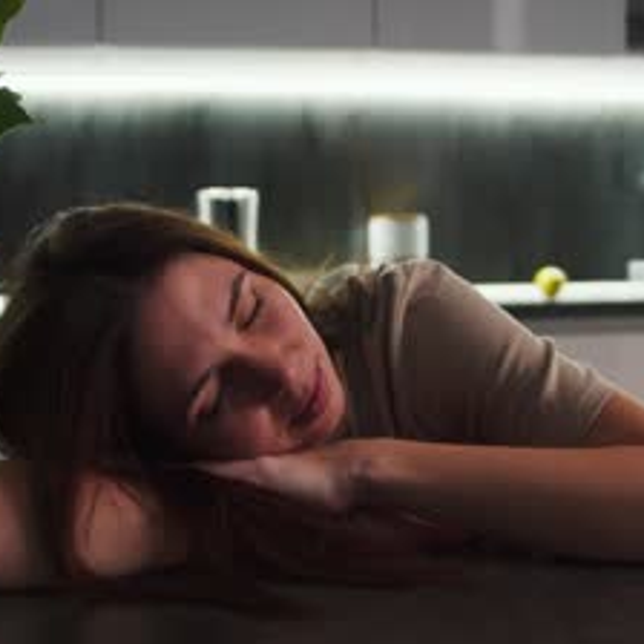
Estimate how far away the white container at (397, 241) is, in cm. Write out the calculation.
Endpoints: (365, 238), (430, 238)
Real span ≈ 16.6 cm
Span in the image = 430 - 365 = 65 px
Focal length ≈ 1080 px
Depth = focal length * real span / span in the image = 1080 * 16.6 / 65 = 275.8 cm
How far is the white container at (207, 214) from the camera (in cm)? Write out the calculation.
Endpoints: (195, 213), (259, 213)
Real span ≈ 15.4 cm
Span in the image = 259 - 195 = 64 px
Depth = focal length * real span / span in the image = 1080 * 15.4 / 64 = 259.9 cm
